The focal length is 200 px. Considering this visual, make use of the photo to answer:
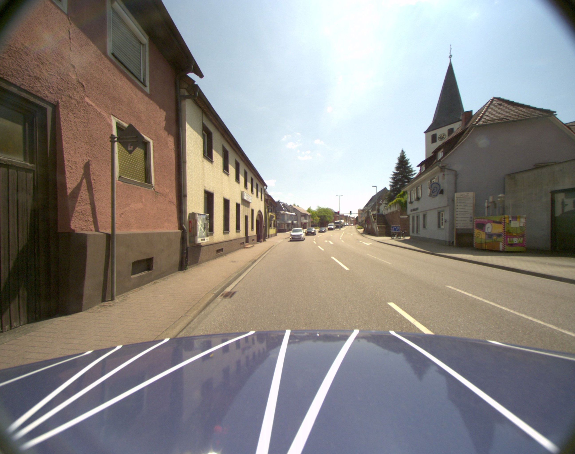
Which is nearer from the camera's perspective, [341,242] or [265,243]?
[341,242]

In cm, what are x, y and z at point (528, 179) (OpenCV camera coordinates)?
(1337, -279, 1125)

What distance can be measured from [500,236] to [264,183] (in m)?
17.5

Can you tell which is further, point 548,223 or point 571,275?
point 548,223

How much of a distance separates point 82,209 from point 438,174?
746 inches

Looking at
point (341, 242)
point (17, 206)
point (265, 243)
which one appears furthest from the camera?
point (265, 243)

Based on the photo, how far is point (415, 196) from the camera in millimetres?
20477

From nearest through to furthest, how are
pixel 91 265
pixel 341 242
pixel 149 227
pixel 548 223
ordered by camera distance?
pixel 91 265
pixel 149 227
pixel 548 223
pixel 341 242

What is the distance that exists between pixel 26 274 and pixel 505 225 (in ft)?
53.2

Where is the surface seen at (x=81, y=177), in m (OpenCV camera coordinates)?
(-3.55, -0.88, 3.46)

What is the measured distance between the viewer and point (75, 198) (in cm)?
331

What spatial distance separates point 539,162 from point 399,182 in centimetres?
3681

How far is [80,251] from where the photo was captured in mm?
3266

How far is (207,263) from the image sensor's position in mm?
8043

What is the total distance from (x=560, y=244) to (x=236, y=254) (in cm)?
1791

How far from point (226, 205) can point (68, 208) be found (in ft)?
24.6

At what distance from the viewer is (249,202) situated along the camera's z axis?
49.0 feet

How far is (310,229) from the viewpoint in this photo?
40.3m

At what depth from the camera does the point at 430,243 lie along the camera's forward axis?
15583 mm

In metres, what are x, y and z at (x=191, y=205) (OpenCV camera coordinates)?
(-3.27, -0.79, 6.80)

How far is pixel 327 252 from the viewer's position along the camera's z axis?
12.2 m

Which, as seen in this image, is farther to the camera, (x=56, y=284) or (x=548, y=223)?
(x=548, y=223)

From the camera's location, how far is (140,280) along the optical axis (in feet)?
15.5
